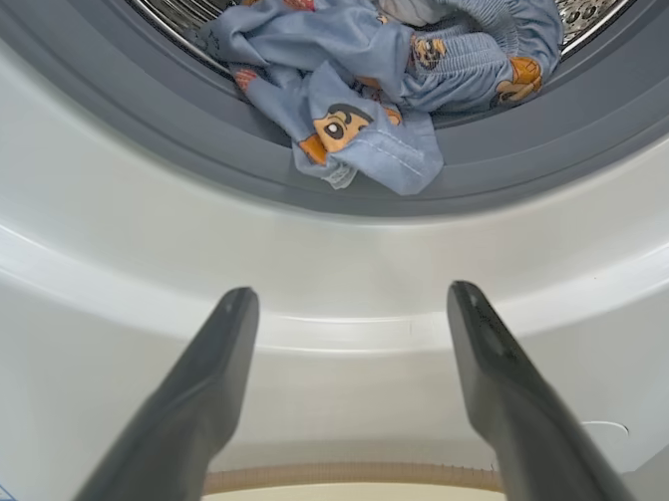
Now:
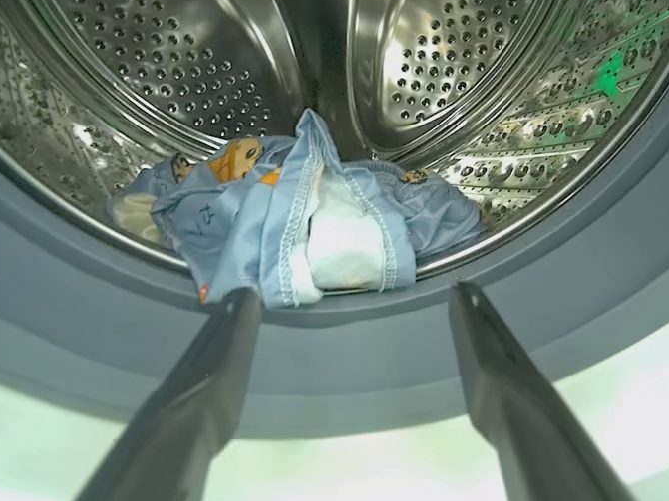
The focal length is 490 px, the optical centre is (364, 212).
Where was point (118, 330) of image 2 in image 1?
[194, 91]
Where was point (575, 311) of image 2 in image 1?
[614, 100]
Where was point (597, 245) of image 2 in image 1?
[636, 46]
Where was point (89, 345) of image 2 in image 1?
[172, 91]
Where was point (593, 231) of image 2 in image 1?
[633, 37]
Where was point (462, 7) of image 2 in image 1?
out of view
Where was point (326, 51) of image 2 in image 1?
out of view
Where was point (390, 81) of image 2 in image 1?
out of view
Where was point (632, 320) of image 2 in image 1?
out of view
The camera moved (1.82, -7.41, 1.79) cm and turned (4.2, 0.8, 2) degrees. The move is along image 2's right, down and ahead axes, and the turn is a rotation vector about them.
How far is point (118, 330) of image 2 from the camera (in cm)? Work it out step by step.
Match in image 1: (194, 91)
Lens distortion: small
Without the rotation = (194, 91) rotated by (-4.2, -0.8, -2) degrees = (185, 134)
Parallax in y = 134 − 330 = -196 px
Pixels from centre = 134 − 212 = -78 px
Depth = (focal length × move down − pixels from centre × move ahead) / parallax = (490 × (-7.41) − (-78) × 1.79) / (-196) = (-3630.9 − (-139.62)) / (-196) = -3491.28 / (-196) = 17.8 cm
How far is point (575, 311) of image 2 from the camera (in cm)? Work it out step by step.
Match in image 1: (614, 100)
Lens distortion: small
Without the rotation = (614, 100) rotated by (-4.2, -0.8, -2) degrees = (599, 130)
Parallax in y = 130 − 311 = -181 px
Pixels from centre = 130 − 212 = -82 px
Depth = (focal length × move down − pixels from centre × move ahead) / parallax = (490 × (-7.41) − (-82) × 1.79) / (-181) = (-3630.9 − (-146.78)) / (-181) = -3484.12 / (-181) = 19.2 cm
